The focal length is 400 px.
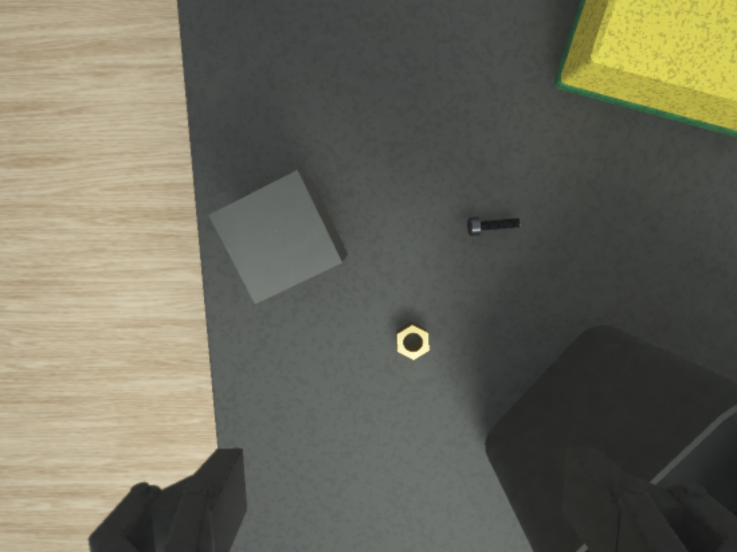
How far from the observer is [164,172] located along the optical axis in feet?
3.261

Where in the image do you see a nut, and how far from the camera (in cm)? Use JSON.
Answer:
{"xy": [415, 349], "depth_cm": 21.5}

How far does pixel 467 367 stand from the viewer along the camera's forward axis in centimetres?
22.1

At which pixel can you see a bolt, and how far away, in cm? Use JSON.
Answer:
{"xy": [490, 224], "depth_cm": 20.3}

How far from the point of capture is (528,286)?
21.5 cm

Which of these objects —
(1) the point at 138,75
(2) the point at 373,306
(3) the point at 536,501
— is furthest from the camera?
(1) the point at 138,75

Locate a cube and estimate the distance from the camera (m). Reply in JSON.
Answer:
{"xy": [279, 235], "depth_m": 0.169}

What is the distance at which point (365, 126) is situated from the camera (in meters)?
0.204

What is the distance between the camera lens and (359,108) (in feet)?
0.665

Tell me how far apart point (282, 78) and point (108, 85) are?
1032 mm

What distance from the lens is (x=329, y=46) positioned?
19.9 cm

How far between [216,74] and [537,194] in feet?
0.564

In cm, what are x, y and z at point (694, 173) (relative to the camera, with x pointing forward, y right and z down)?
(20.6, 16.1, -5.0)

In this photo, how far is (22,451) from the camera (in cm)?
110.5

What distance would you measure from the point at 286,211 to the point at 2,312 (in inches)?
51.29

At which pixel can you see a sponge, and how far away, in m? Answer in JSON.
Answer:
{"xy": [682, 43], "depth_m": 0.164}

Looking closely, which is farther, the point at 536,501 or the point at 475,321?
the point at 475,321

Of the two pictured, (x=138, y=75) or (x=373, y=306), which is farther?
(x=138, y=75)

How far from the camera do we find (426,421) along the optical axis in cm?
22.6

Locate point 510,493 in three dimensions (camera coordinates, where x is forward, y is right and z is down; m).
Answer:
(0.185, 0.065, 0.100)

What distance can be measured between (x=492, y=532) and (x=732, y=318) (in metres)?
0.174
